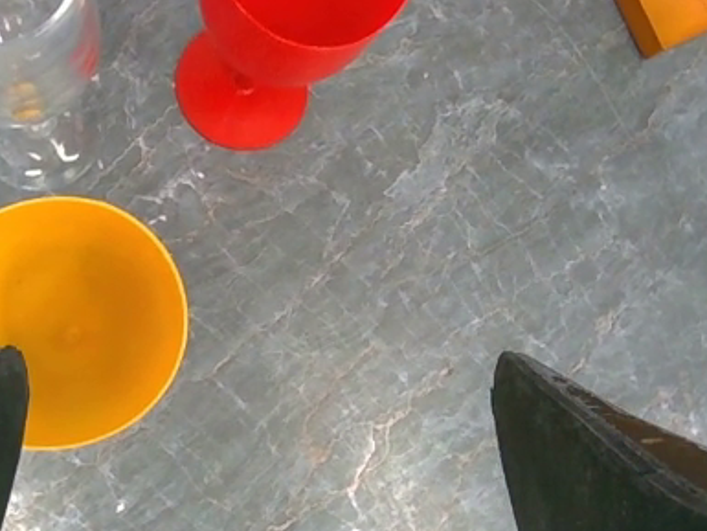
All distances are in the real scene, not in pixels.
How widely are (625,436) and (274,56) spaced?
0.222 meters

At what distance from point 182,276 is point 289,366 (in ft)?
0.247

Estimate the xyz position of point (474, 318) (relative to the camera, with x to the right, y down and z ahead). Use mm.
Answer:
(68, 31, 465)

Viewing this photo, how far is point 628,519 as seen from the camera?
97mm

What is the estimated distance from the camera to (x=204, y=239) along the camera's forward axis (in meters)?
0.425

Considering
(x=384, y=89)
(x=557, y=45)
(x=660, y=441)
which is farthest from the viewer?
(x=557, y=45)

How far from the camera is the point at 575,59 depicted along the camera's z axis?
0.506 meters

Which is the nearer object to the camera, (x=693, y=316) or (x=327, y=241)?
(x=327, y=241)

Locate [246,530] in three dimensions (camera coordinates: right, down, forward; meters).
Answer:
(-0.057, 0.139, 0.413)

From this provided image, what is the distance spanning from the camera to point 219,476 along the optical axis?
0.412m

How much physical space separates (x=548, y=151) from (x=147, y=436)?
28.7 cm

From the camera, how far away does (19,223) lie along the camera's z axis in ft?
0.832

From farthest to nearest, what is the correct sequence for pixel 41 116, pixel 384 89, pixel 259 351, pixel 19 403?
pixel 384 89 → pixel 259 351 → pixel 41 116 → pixel 19 403

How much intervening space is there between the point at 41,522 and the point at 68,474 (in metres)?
0.027

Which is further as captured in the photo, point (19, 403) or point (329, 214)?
point (329, 214)

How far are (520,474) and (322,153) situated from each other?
13.13 inches

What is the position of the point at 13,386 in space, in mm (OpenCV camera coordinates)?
(-60, 21, 135)

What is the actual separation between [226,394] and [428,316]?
123mm

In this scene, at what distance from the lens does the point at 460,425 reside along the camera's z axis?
454 millimetres

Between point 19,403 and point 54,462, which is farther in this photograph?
point 54,462

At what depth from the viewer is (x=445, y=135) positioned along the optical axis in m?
0.474

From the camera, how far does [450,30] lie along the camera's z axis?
1.586ft

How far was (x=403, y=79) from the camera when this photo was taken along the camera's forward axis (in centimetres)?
47.0
